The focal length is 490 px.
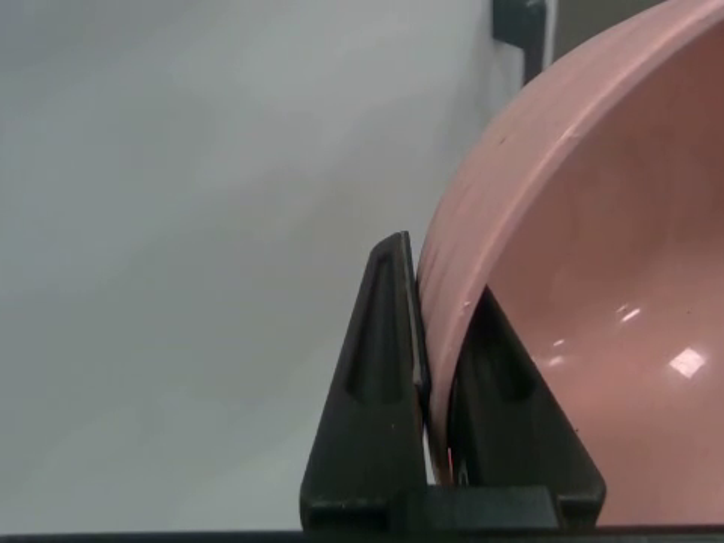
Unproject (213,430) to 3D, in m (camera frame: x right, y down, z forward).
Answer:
(-0.079, 0.086, 0.269)

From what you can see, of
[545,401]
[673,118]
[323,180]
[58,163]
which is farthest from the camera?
[323,180]

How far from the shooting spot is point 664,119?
0.382 ft

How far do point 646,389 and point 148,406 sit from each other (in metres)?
0.206

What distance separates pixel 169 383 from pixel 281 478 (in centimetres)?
14.3

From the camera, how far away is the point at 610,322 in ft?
0.489

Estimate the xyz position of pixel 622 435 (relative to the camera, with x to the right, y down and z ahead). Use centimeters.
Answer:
(7.9, 4.9, 14.5)

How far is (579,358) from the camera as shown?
150 mm

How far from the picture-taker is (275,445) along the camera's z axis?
311 mm

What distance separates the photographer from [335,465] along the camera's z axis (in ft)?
0.215

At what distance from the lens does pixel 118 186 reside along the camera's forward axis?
170mm

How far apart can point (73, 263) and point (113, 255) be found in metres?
0.013

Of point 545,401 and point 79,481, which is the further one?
point 79,481

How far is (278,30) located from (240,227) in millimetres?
77

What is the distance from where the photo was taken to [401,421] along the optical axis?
2.74 inches

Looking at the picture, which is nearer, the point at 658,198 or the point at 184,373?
the point at 658,198

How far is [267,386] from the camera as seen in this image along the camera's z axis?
0.903ft

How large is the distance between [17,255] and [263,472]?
0.698 ft

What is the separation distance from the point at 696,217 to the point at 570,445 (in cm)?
10.4

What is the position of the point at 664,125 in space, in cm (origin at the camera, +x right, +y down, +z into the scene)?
(7.4, -3.6, 11.7)

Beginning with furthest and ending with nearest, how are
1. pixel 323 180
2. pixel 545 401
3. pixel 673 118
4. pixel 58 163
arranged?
1. pixel 323 180
2. pixel 58 163
3. pixel 673 118
4. pixel 545 401

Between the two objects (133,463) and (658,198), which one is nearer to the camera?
(658,198)

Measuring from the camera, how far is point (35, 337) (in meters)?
0.182
